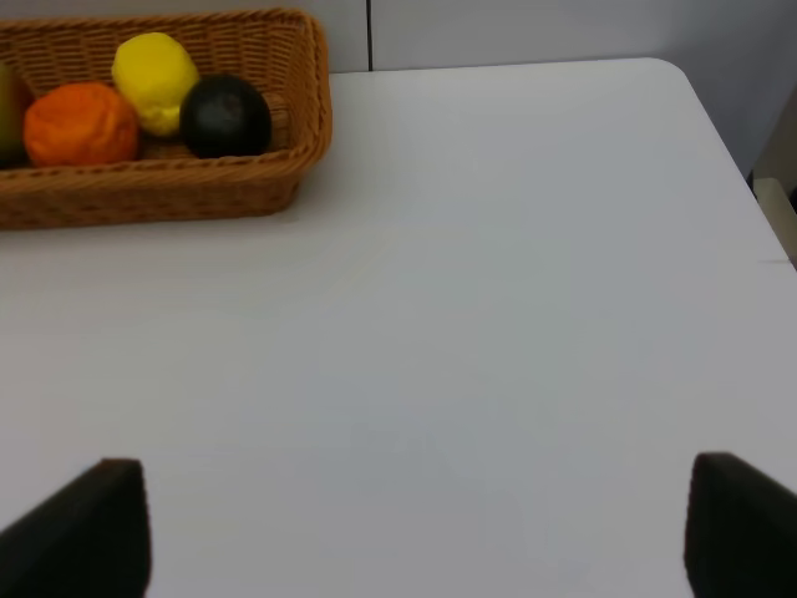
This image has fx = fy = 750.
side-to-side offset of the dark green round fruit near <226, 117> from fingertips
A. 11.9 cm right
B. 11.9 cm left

B

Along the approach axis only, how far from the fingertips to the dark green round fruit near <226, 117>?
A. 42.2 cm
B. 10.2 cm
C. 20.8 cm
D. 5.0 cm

A

